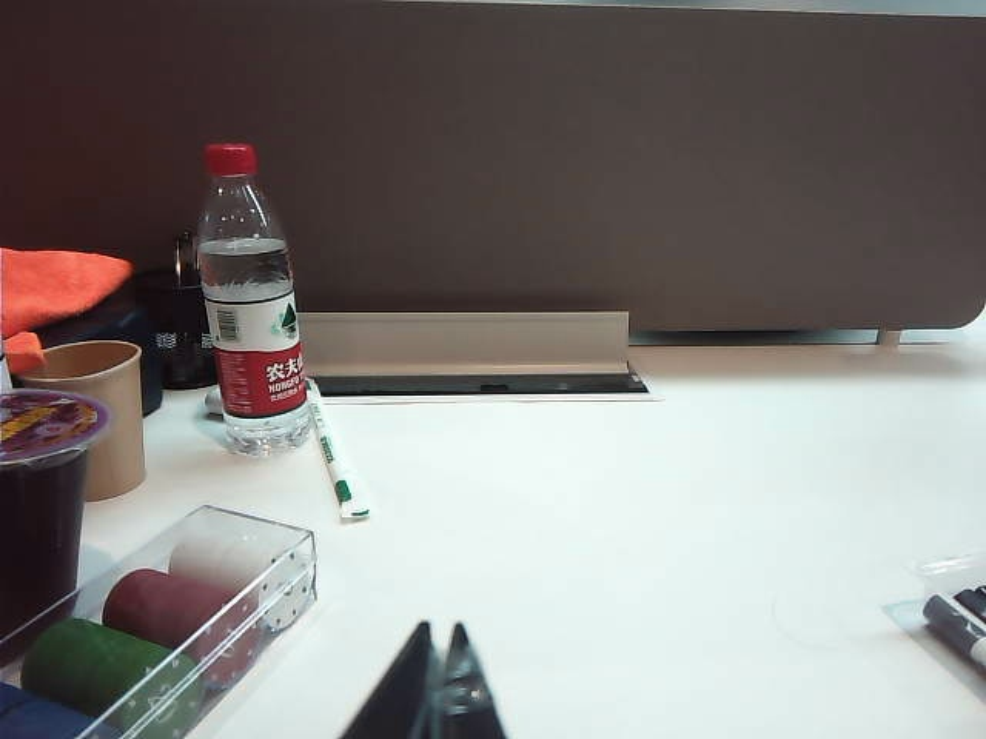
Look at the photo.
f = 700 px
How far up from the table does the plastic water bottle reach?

222 millimetres

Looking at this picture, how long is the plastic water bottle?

228 millimetres

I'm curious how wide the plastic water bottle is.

59 millimetres

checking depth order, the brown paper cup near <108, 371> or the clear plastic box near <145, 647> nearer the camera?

the clear plastic box

